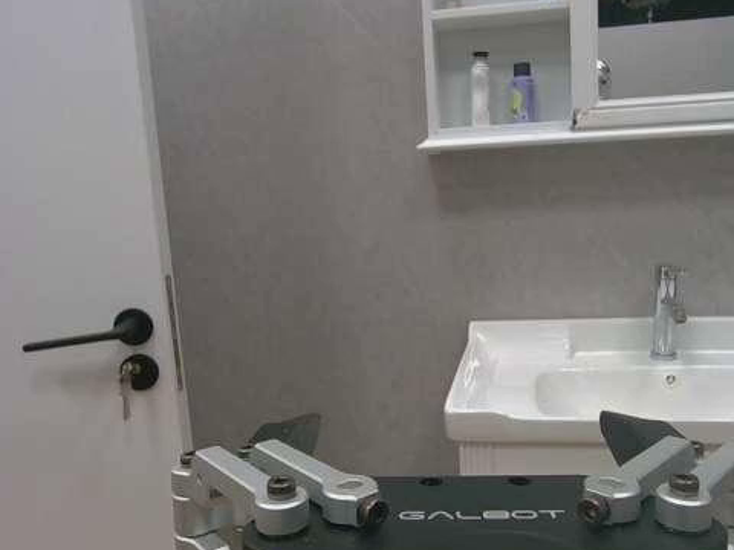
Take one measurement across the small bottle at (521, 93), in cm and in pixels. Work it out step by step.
Real span ≈ 11.3 cm
Edge pixels: (520, 63), (523, 121)
Span in pixels = √((523 - 520)² + (121 - 63)²) = 58 px
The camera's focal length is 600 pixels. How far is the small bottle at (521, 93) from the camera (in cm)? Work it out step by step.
Distance = focal length × real span / span in pixels = 600 × 11.3 / 58 = 116.9 cm
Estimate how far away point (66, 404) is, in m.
0.778
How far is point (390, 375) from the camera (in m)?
1.349
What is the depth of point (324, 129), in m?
1.276
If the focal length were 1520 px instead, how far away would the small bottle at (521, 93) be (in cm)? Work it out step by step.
Distance = focal length × real span / span in pixels = 1520 × 11.3 / 58 = 296.1 cm
